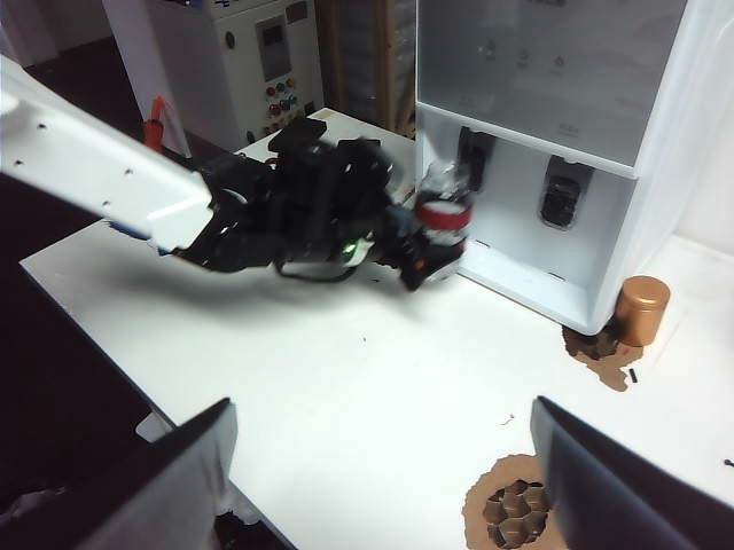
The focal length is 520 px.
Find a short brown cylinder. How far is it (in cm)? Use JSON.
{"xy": [646, 295], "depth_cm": 54.1}
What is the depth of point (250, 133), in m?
2.065
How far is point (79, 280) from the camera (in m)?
0.695
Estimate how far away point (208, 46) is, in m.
1.829
